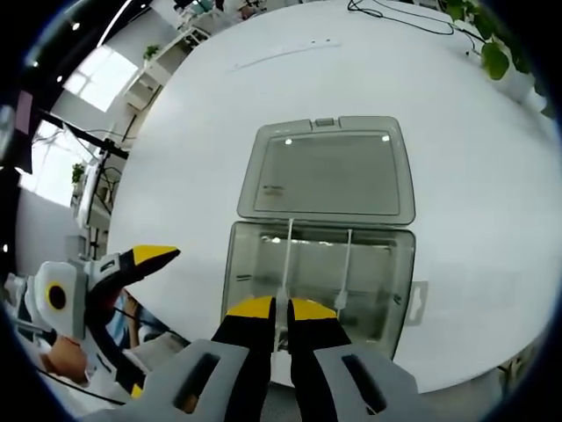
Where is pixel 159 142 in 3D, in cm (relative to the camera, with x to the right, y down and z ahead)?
(-32.8, -19.3, 39.3)

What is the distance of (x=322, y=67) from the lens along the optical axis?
0.24 m

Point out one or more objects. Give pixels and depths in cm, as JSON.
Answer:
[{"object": "divider", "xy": [285, 265], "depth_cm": 18.8}, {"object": "box", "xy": [236, 265], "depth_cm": 17.6}]

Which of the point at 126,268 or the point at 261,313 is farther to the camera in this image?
the point at 126,268

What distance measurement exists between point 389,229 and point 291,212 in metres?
0.09

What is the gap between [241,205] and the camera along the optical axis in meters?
0.19

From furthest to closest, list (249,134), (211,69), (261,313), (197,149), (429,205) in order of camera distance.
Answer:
(211,69) > (197,149) > (249,134) > (429,205) > (261,313)

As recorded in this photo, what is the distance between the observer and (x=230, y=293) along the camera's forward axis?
16.5 cm

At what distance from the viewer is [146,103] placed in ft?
9.41

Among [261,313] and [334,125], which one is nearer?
[261,313]

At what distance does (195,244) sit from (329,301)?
0.20 metres

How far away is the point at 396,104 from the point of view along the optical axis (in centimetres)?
18.3

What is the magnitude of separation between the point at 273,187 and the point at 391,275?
148mm

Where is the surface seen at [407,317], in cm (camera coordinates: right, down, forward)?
(9.6, 7.8, 10.1)

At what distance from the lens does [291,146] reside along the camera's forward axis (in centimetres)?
19.8

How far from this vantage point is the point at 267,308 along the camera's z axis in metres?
0.09

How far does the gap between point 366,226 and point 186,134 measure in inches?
15.18

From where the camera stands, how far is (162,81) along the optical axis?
2301 millimetres
